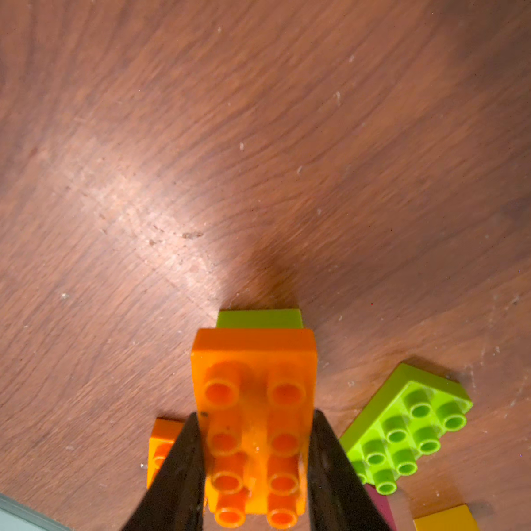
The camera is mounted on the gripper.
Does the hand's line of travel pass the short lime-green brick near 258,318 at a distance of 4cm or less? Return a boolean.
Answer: true
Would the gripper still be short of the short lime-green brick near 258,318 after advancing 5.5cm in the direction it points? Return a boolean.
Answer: false
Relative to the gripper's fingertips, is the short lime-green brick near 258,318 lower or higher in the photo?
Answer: higher
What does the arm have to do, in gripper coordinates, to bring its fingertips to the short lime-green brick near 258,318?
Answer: left: 0.2cm, then up: 2.1cm, then forward: 2.7cm
